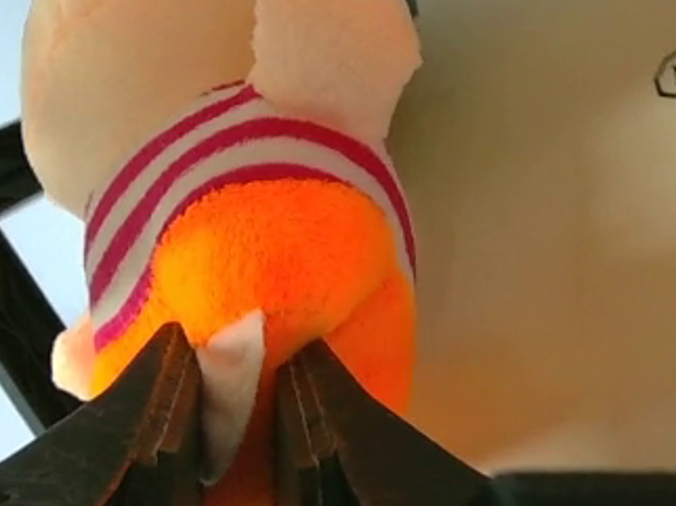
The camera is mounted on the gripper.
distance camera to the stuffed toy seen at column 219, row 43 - 16.1 centimetres
